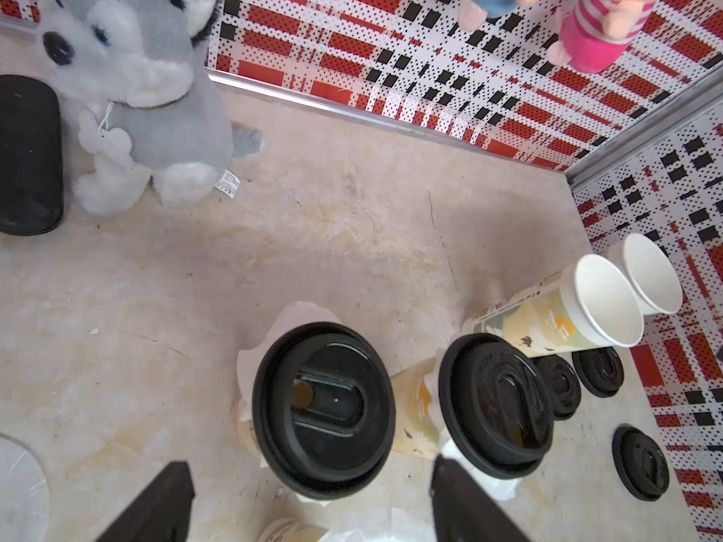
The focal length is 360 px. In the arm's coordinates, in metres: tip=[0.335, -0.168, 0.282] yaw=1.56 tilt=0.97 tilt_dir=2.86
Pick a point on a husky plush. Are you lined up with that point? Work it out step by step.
Husky plush: pixel (129, 14)
Where the gripper would land if it went straight down: (202, 465)
Offset right in the picture ≈ -0.096 m
Offset up in the picture ≈ 0.244 m
Picture right, in the arm's axes = (cos(yaw), sin(yaw)) = (cos(1.56), sin(1.56)) = (0.011, 1.000)
Picture up, in the arm's axes = (-sin(yaw), cos(yaw)) = (-1.000, 0.011)
Move = offset right × picture right + offset up × picture up = -0.096 × (0.011, 1.000) + 0.244 × (-1.000, 0.011) = (-0.245, -0.093) m
Target = tip + move = (0.335, -0.168) + (-0.245, -0.093) = (0.090, -0.261) m
Length of the move = √((-0.245)² + (-0.093)²) = 0.262 m
Lined up (within 0.02 m)? 0.262 ≥ 0.02, so no
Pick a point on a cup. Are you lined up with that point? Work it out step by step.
Cup: pixel (580, 311)
Where the gripper would land if it went straight down: (202, 465)
Offset right in the picture ≈ 0.306 m
Offset up in the picture ≈ 0.118 m
Picture right, in the arm's axes = (cos(yaw), sin(yaw)) = (cos(1.56), sin(1.56)) = (0.011, 1.000)
Picture up, in the arm's axes = (-sin(yaw), cos(yaw)) = (-1.000, 0.011)
Move = offset right × picture right + offset up × picture up = 0.306 × (0.011, 1.000) + 0.118 × (-1.000, 0.011) = (-0.115, 0.307) m
Target = tip + move = (0.335, -0.168) + (-0.115, 0.307) = (0.220, 0.139) m
Length of the move = √((-0.115)² + 0.307²) = 0.328 m
Lined up (within 0.02 m)? 0.328 ≥ 0.02, so no
